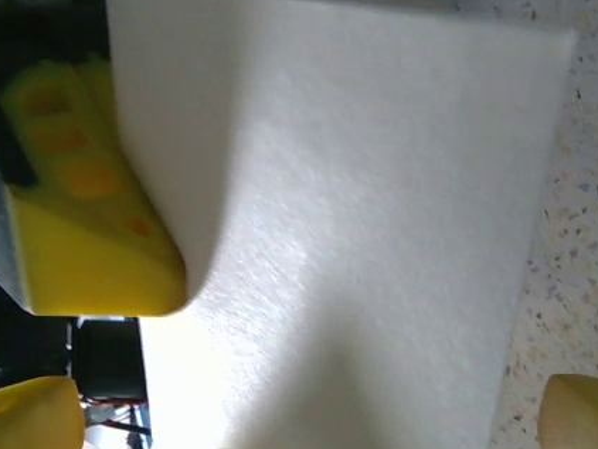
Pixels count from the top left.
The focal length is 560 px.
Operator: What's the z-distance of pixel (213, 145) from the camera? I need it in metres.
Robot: approx. 0.092 m
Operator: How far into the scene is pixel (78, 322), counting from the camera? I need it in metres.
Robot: approx. 0.443 m
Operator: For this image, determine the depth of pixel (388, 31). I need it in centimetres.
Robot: approx. 5.9 cm
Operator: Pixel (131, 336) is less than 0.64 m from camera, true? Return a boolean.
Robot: true
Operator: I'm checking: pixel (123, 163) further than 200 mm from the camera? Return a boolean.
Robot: false
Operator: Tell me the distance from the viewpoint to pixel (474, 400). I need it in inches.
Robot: approx. 2.6 in
